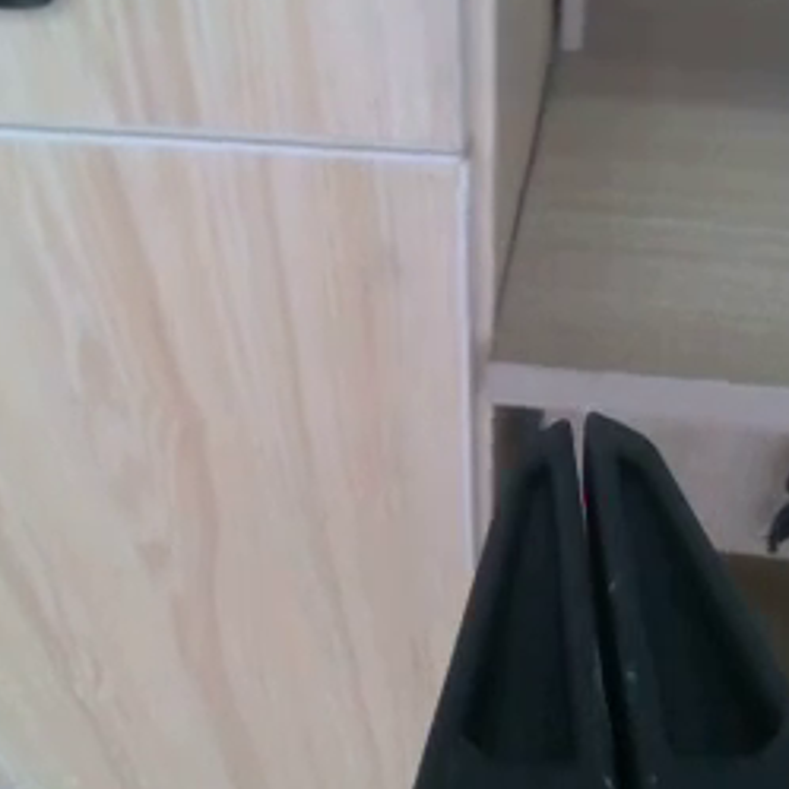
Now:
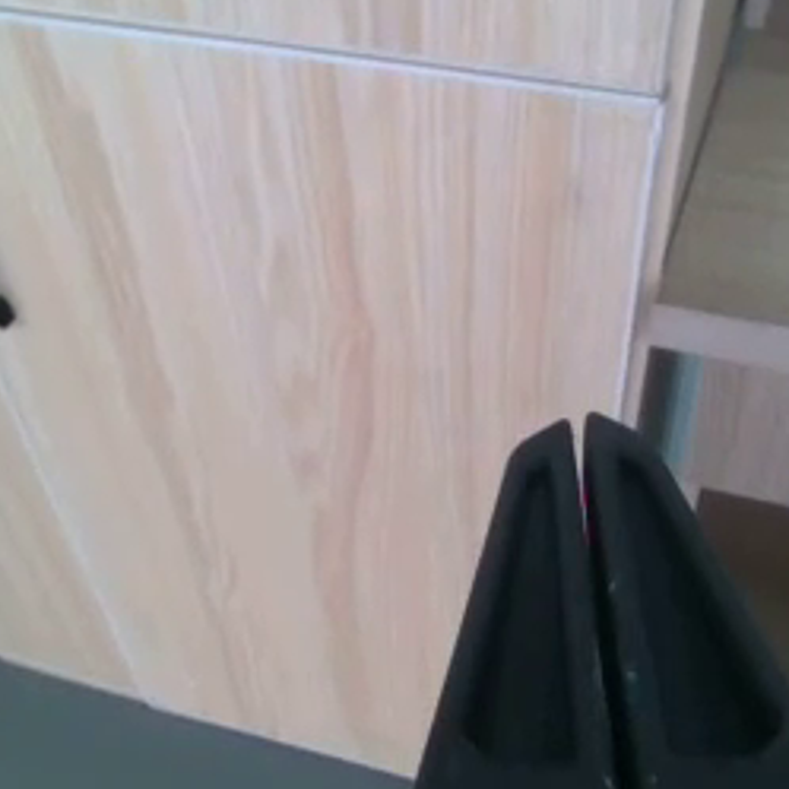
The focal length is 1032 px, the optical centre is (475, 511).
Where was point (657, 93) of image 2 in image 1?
[458, 150]
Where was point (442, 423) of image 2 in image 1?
[289, 498]
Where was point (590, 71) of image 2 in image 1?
[385, 133]
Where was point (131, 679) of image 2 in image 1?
[8, 780]
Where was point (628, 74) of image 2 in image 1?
[425, 132]
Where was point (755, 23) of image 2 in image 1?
[572, 45]
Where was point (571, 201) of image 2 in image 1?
[387, 266]
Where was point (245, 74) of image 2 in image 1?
[14, 162]
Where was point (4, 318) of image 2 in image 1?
out of view
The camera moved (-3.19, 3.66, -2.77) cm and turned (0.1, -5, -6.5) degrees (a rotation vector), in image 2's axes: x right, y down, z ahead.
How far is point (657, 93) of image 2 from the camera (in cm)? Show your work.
Match in image 1: (458, 150)
Lens distortion: small
With the camera's turn undone = (458, 150) rotated by (-0.1, 5, 6.5) degrees = (589, 156)
Parallax in x = 589 − 657 = -68 px
Pixels from centre = 589 − 475 = 114 px
Depth = (focal length × move right − pixels from centre × move ahead) ÷ parallax = (1032 × (-3.19) − 114 × (-2.77)) ÷ (-68) = (-3292.08 − (-315.78)) ÷ (-68) = -2976.3 ÷ (-68) = 43.8 cm
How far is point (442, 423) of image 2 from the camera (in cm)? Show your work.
Match in image 1: (289, 498)
Lens distortion: small
With the camera's turn undone = (289, 498) rotated by (-0.1, 5, 6.5) degrees = (383, 484)
Parallax in y = 484 − 423 = 61 px
Pixels from centre = 484 − 511 = -27 px
Depth = (focal length × move down − pixels from centre × move ahead) ÷ parallax = (1032 × 3.66 − (-27) × (-2.77)) ÷ 61 = (3777.12 − 74.79) ÷ 61 = 3702.33 ÷ 61 = 60.7 cm
